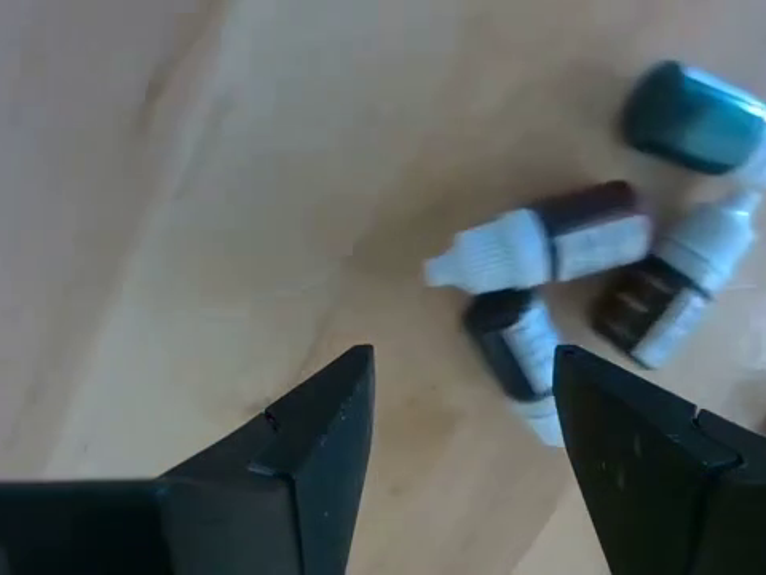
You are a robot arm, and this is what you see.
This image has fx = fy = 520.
You point straight at the dropper bottle seen at 647,313 after moving 0.041 meters right and 0.007 meters up.
The white cap seen at 495,261 lies roughly 0.025 meters from the fingertips.
In the wrist camera image, pointing straight at the dark food coloring bottle seen at 580,233 requires the gripper to move up.
Along where the gripper points, the separation between its tips and the dropper bottle seen at 647,313 is 0.017 meters.
In the photo, the dark food coloring bottle seen at 580,233 is found to the right of the gripper.
Moving straight along its axis, the tool tip reaches the level of the dark food coloring bottle seen at 580,233 after 0.013 meters.
